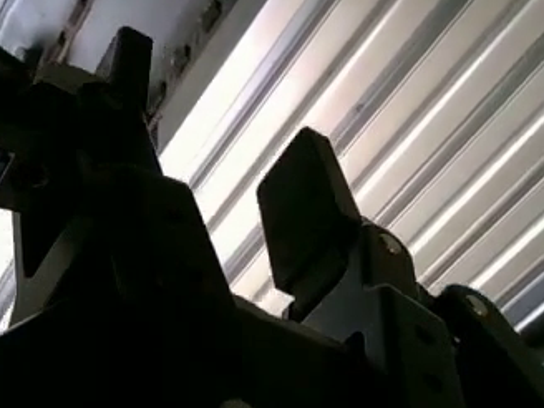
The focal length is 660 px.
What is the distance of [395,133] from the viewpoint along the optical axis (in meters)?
0.26

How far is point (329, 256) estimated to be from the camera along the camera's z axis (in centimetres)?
12.5

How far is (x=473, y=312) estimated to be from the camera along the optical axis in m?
0.12

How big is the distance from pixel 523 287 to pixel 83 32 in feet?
0.74

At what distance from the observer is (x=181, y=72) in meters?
0.21

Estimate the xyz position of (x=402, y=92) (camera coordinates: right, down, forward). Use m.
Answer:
(0.047, -0.041, 0.245)

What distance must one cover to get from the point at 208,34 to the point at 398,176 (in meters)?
0.10

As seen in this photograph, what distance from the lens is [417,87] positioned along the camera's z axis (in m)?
0.24

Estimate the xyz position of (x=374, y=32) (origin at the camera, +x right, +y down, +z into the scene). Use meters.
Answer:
(0.035, -0.060, 0.229)

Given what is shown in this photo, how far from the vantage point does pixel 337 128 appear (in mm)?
251

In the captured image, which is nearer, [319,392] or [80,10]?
[319,392]

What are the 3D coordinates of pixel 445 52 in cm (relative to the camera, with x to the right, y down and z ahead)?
(6.1, -5.4, 23.8)

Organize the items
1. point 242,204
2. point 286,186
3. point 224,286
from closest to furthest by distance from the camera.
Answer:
point 224,286, point 286,186, point 242,204

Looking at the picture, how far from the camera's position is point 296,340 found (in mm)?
90

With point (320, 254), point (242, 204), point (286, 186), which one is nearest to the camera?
point (320, 254)

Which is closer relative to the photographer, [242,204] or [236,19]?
[236,19]

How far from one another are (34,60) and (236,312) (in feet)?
0.52

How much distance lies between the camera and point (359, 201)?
0.27 m

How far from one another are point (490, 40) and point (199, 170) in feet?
0.38

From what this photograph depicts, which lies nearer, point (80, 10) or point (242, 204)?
point (80, 10)

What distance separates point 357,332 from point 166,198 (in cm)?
3.4

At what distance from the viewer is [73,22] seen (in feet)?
0.66

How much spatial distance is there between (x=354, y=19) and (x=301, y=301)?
13.0 cm
